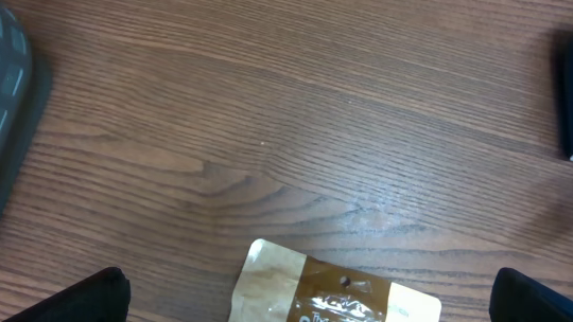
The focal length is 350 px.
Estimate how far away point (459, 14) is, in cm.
30.8
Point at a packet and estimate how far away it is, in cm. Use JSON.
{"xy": [314, 308], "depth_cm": 24.9}
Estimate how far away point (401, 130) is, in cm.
29.0
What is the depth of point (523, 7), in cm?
31.2
